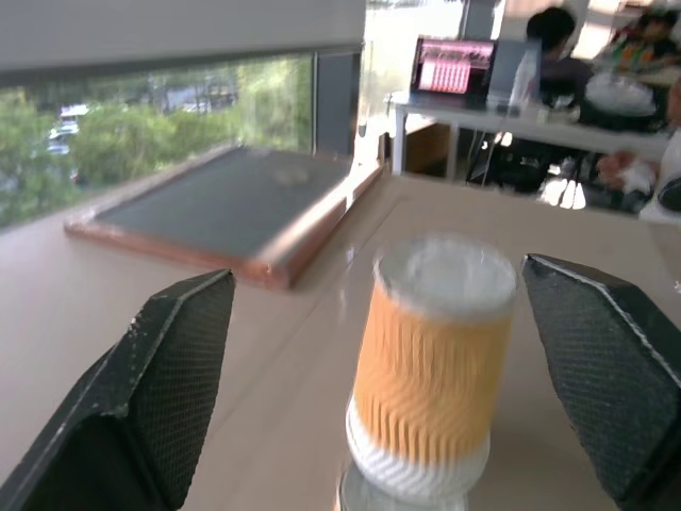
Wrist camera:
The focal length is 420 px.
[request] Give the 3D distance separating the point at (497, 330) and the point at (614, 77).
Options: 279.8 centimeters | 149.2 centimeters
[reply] 149.2 centimeters
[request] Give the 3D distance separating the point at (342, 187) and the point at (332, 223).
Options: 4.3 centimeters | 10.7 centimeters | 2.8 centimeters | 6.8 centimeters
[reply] 10.7 centimeters
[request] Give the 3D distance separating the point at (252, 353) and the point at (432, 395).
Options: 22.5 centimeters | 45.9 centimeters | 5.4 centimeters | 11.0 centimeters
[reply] 22.5 centimeters
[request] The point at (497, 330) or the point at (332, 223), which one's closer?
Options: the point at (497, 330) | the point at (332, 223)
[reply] the point at (497, 330)
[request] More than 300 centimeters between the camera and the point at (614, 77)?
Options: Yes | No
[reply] No
